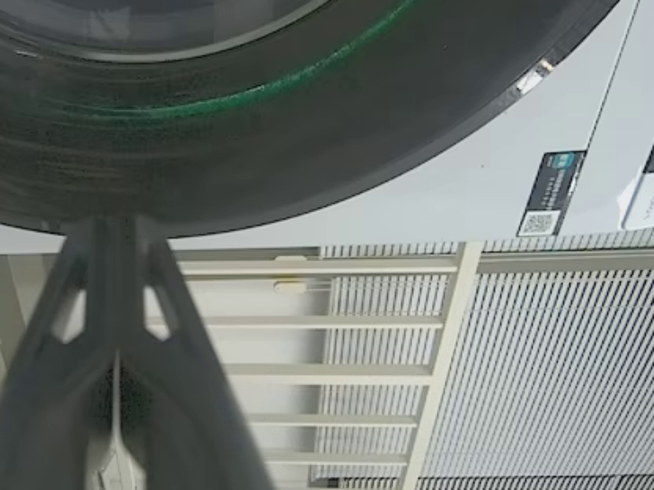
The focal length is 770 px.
Prompt: Could you check which is nearer to the camera, the spot at pixel column 222, row 95 or the spot at pixel column 573, row 204?
Response: The spot at pixel column 222, row 95

Prompt: As seen in the photo, which lies farther from the camera: the spot at pixel column 381, row 201 or the spot at pixel column 390, row 63?
Response: The spot at pixel column 381, row 201

Prompt: What's the camera's distance to the spot at pixel column 642, row 197? (in centimetres)
Response: 51.7 cm

Prompt: The spot at pixel column 573, row 204 to the spot at pixel column 222, row 95, how far? (in centimetres)
Response: 24.0 cm

Prompt: the camera and the spot at pixel column 261, row 65 more than 17 cm apart? Return a boolean.
Response: True

Prompt: What's the distance to the spot at pixel column 231, row 71 from the camera position? (in centimetres)
Response: 36.6 cm

Prompt: Can you measure the spot at pixel column 381, row 201 to the spot at pixel column 261, row 65? (in centimetres)
Response: 14.1 cm

Prompt: Length of the straight line joining the spot at pixel column 642, row 197 and the spot at pixel column 390, row 63? (in centimetres)
Response: 22.0 cm

